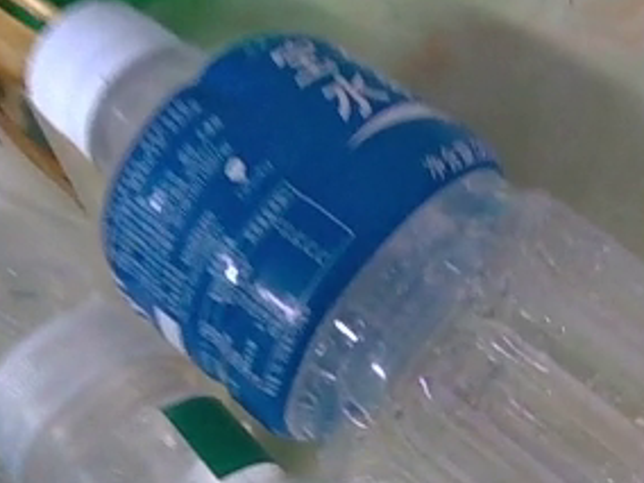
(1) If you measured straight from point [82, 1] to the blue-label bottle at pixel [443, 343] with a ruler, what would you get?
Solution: roughly 11.4 cm
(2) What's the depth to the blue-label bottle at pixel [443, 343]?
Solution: roughly 13.9 cm
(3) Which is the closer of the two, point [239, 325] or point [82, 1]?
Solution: point [239, 325]
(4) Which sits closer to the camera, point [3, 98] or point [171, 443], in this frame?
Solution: point [171, 443]
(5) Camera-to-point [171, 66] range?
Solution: roughly 17.4 cm
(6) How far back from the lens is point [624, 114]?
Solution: roughly 18.4 cm
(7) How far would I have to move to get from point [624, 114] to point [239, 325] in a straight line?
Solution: roughly 9.6 cm
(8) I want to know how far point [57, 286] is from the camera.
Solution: roughly 19.6 cm
